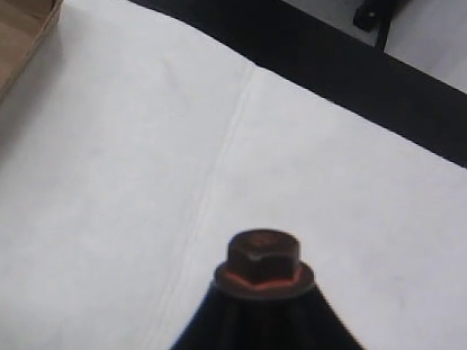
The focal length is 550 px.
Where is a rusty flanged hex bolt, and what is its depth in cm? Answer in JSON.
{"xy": [263, 256], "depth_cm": 10.8}
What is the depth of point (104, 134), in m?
0.364
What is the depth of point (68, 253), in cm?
33.0
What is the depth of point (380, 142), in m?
0.441
